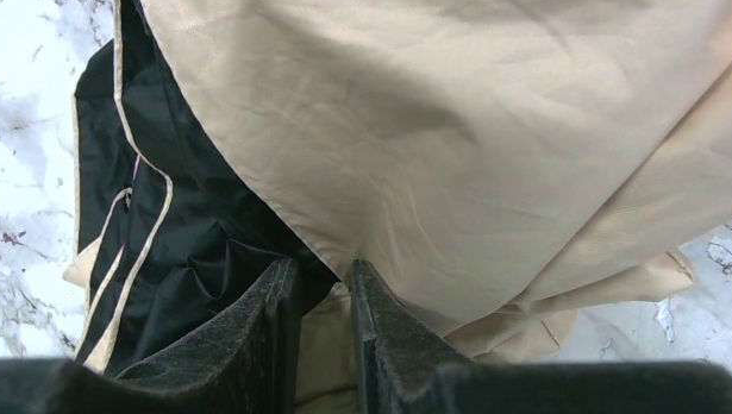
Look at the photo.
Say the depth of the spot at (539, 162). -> 8.1 cm
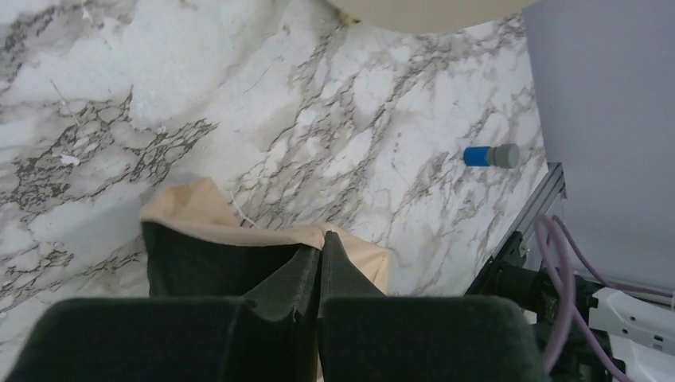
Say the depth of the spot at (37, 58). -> 18.9 cm
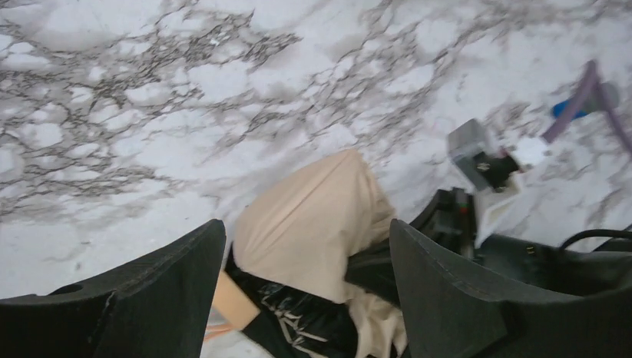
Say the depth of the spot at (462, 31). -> 42.1 cm
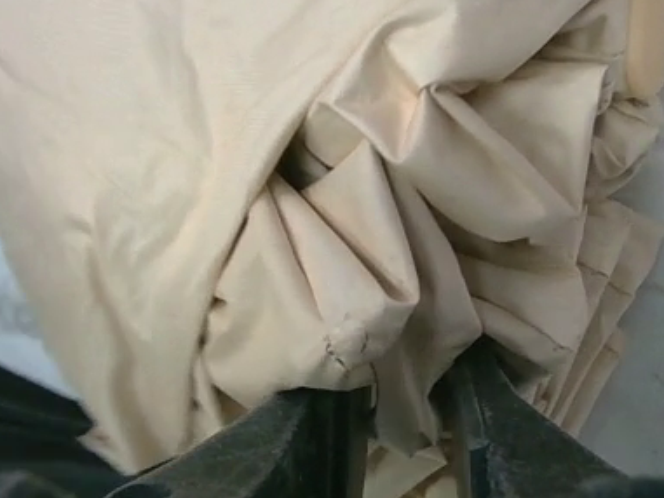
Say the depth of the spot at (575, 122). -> 10.9 cm
